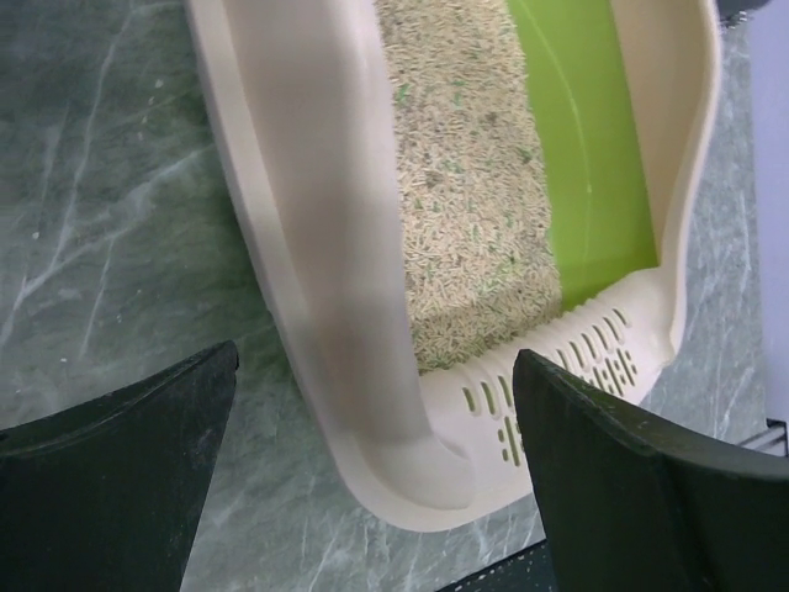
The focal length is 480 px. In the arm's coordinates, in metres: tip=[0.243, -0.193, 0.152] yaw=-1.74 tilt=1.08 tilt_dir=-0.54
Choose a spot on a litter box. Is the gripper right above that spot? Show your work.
Litter box: at (425, 449)
Going straight down, the gripper lands at: (302, 351)
Error right in the image: about 0.047 m
Error up in the image: about -0.040 m
Image right, in the arm's axes = (cos(yaw), sin(yaw)) = (cos(-1.74), sin(-1.74)) = (-0.168, -0.986)
Image up, in the arm's axes = (-sin(yaw), cos(yaw)) = (0.986, -0.168)
Move = error right * image right + error up * image up = 0.047 * (-0.168, -0.986) + (-0.040) * (0.986, -0.168) = (-0.047, -0.040) m
New position = tip + move = (0.243, -0.193) + (-0.047, -0.040) = (0.196, -0.233) m
Length of the move = sqrt((-0.047)^2 + (-0.040)^2) = 0.062 m
Lined up (within 0.02 m)? 0.062 >= 0.02, so no
